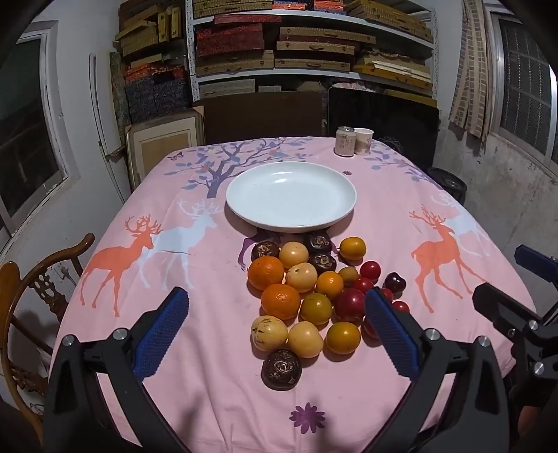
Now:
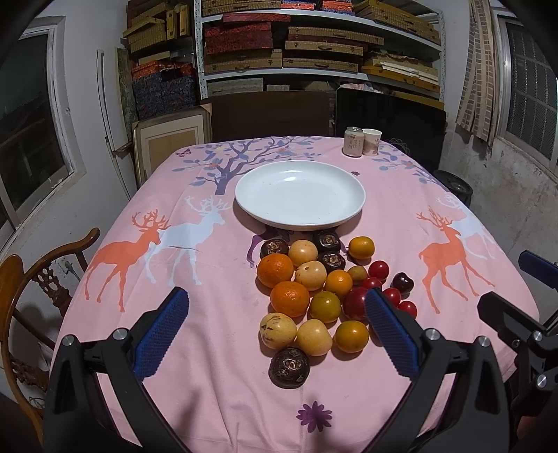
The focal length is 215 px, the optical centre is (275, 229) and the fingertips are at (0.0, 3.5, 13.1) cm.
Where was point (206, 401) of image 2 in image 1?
[201, 403]
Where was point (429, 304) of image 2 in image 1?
[422, 303]
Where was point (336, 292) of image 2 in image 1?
[327, 293]
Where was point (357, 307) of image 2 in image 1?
[348, 309]
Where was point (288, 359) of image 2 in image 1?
[279, 361]
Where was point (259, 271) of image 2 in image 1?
[250, 274]
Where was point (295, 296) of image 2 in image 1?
[286, 298]
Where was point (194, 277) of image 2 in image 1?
[186, 281]
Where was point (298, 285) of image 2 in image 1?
[289, 287]
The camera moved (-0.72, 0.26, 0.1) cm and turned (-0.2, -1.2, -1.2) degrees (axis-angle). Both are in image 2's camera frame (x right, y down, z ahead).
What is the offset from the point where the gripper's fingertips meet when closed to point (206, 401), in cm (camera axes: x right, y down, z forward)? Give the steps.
Same point in image 1: (201, 403)
Lens distortion: too large to triangulate
Depth by eye ≈ 15.4 cm
Right of the camera ≈ -6.9 cm
Down from the camera ≈ 17.0 cm
Offset = (right, down, depth) − fingertips = (-6.9, 17.0, 15.4) − (0.0, 3.5, 13.1) = (-6.9, 13.5, 2.3) cm
Between the fingers? no
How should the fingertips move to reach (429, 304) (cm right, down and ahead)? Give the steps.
Same point in image 1: (422, 303)
Lens distortion: too large to triangulate
Depth by eye ≈ 23.3 cm
Right of the camera ≈ 21.7 cm
Down from the camera ≈ 10.5 cm
Offset = (right, down, depth) − fingertips = (21.7, 10.5, 23.3) − (0.0, 3.5, 13.1) = (21.7, 7.0, 10.2) cm
Between the fingers? no
